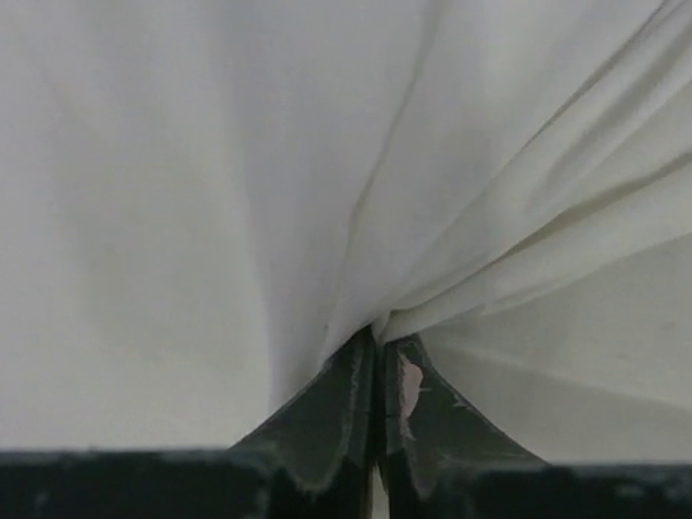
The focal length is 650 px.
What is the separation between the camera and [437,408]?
0.301 ft

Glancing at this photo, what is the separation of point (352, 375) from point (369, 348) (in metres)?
0.015

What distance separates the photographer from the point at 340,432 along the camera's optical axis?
84 millimetres

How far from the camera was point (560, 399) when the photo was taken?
0.154m

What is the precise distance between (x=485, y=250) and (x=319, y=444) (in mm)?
70

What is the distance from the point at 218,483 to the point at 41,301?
0.199 metres

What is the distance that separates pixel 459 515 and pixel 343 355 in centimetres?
8.4

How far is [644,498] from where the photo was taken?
32 mm

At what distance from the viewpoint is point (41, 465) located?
0.116ft

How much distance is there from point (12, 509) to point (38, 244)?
190mm

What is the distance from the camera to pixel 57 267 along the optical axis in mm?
205

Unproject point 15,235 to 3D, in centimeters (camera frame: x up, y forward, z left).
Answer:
(0.8, 20.8, 10.2)

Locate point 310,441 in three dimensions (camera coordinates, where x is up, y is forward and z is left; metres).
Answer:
(-0.023, 0.081, 0.004)

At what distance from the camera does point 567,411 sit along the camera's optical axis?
15.3 centimetres

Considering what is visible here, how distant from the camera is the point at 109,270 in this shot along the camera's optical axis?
0.651 feet

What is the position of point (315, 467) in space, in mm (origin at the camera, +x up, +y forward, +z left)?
(-23, 72, 3)

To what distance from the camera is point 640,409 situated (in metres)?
0.151
